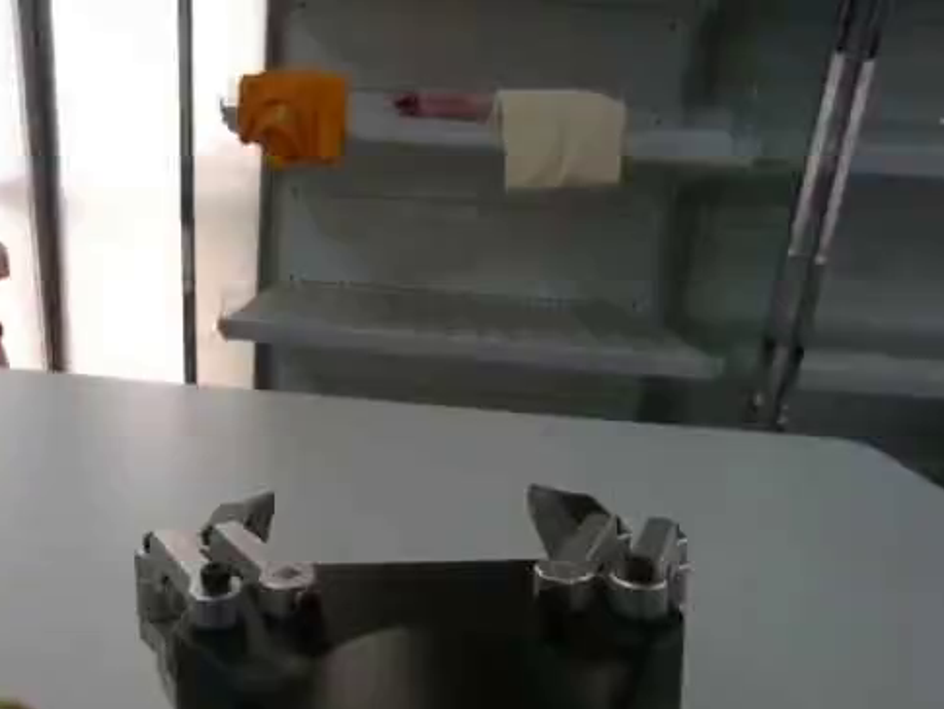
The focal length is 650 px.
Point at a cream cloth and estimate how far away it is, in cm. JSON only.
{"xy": [563, 125], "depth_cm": 105.1}
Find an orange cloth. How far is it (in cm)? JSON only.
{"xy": [294, 100], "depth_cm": 106.3}
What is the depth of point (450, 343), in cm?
113.1
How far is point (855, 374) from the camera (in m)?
1.131
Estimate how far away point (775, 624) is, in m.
0.339
